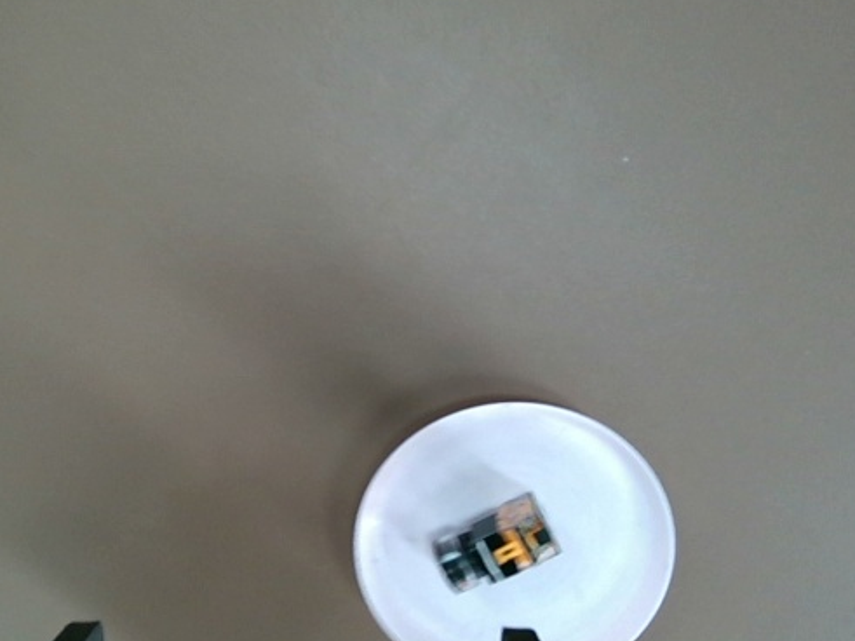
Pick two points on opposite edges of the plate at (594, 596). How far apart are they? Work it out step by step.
Actual span: about 18.6 cm
Opposite edges: (356, 558), (673, 528)
Apparent span = sqrt((673 - 356)^2 + (558 - 528)^2) = 318 px
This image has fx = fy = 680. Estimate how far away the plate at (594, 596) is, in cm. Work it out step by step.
Distance = focal length * actual span / apparent span = 680 * 18.6 / 318 = 39.8 cm
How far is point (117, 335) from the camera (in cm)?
41.3
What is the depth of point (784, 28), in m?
0.334
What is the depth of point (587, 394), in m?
0.390
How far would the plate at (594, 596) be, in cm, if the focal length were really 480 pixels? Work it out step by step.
Distance = focal length * actual span / apparent span = 480 * 18.6 / 318 = 28.1 cm
